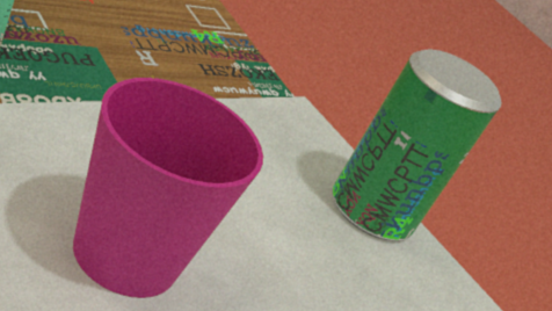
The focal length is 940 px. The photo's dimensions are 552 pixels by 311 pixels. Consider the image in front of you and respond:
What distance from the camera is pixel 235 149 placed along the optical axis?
51.7 centimetres

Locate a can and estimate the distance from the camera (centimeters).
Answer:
[415, 144], 61.7 centimeters

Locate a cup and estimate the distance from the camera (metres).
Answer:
(151,203), 0.460 metres

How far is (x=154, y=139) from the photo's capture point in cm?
53.1

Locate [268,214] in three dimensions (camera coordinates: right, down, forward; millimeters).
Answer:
(-5, 39, 628)

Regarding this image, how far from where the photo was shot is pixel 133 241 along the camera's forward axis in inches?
18.85

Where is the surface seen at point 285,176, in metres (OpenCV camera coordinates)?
(0.007, 0.015, 0.674)

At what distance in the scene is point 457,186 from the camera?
109.71 inches

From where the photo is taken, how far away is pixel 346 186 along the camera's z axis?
659 mm

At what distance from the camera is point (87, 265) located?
50.4 centimetres

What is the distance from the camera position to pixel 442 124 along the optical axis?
0.607 m

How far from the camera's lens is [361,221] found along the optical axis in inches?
25.71
